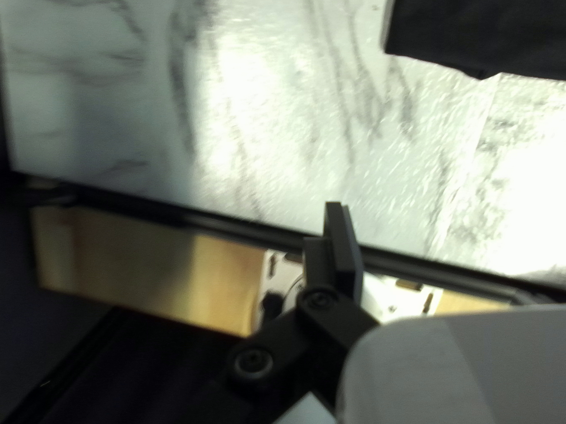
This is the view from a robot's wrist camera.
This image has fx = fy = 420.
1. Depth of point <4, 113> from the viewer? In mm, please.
~456 millimetres
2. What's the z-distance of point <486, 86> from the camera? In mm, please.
~347 millimetres
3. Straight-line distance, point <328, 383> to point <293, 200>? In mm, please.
~322 millimetres
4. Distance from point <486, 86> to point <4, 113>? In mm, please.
~474 millimetres
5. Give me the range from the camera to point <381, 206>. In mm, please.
~406 millimetres
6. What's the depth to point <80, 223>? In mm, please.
~498 millimetres
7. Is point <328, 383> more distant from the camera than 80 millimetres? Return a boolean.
true
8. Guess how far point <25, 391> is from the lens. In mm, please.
~622 millimetres
